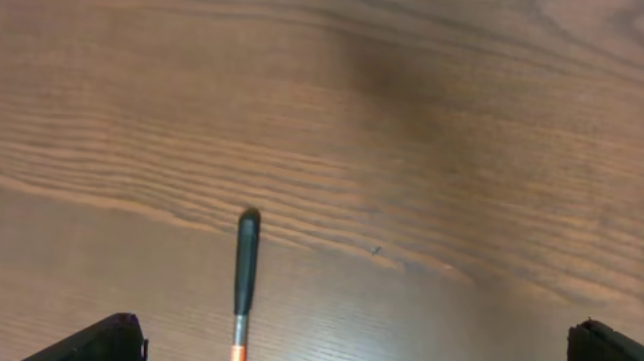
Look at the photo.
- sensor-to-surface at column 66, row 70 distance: 43 centimetres.
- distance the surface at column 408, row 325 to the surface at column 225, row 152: 22 centimetres.
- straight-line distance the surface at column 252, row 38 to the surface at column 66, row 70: 18 centimetres.
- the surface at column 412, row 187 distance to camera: 37 centimetres.
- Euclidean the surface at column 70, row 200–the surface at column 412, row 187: 30 centimetres.
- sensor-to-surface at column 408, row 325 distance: 35 centimetres.
